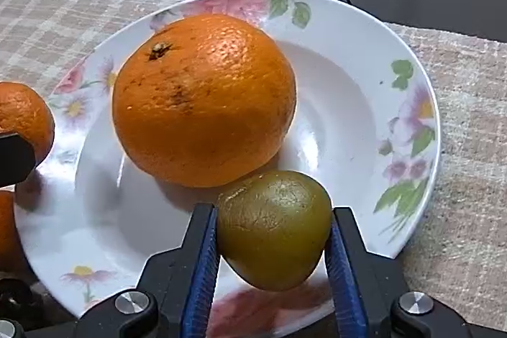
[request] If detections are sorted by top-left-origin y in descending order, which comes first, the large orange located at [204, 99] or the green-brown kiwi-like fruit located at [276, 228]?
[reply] the green-brown kiwi-like fruit
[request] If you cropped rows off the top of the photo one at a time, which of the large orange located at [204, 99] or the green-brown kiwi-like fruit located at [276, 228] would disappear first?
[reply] the large orange
